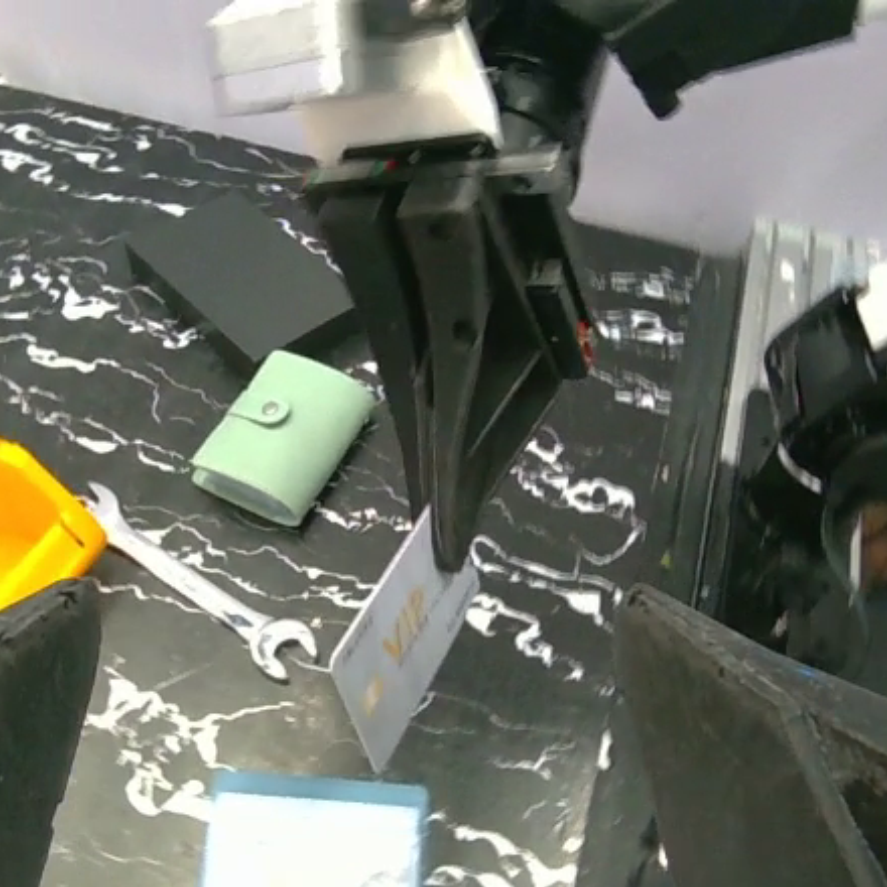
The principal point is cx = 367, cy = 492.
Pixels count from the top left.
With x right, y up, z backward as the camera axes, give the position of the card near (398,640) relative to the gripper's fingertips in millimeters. (12, -28, -123)
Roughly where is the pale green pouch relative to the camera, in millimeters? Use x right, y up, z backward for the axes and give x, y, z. (-58, 17, -509)
